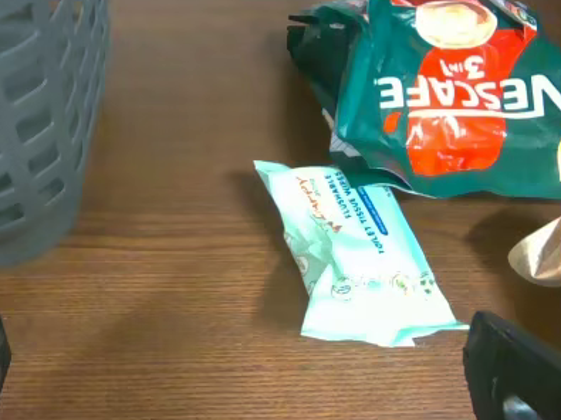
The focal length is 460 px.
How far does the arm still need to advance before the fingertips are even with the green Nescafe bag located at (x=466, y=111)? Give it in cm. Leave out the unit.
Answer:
20.0
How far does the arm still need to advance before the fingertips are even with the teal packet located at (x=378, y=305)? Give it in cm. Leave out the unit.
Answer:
9.4
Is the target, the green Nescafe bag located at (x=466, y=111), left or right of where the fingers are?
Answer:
right
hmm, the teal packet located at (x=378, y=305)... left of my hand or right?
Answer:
right
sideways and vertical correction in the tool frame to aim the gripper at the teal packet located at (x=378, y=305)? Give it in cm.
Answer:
right 6.4, down 7.6
